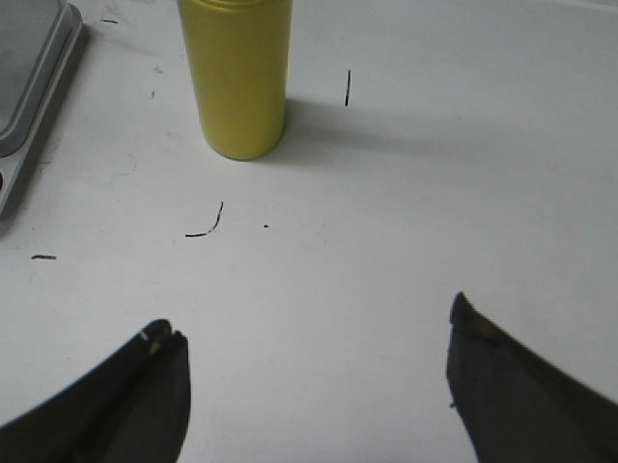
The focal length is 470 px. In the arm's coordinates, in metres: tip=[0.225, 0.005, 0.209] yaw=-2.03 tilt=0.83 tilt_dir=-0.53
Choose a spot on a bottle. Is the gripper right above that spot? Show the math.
Bottle: at (237, 39)
Going straight down, the gripper lands at: (295, 418)
Offset right in the image ≈ -0.035 m
Offset up in the image ≈ 0.176 m
Image right, in the arm's axes = (cos(yaw), sin(yaw)) = (cos(-2.03), sin(-2.03)) = (-0.443, -0.896)
Image up, in the arm's axes = (-sin(yaw), cos(yaw)) = (0.896, -0.443)
Move = offset right · image right + offset up · image up = -0.035 · (-0.443, -0.896) + 0.176 · (0.896, -0.443) = (0.173, -0.047) m
Goal = tip + move = (0.225, 0.005) + (0.173, -0.047) = (0.398, -0.042) m
Distance to move = √(0.173² + (-0.047)²) = 0.179 m
Lined up (within 0.02 m)? 0.179 ≥ 0.02, so no
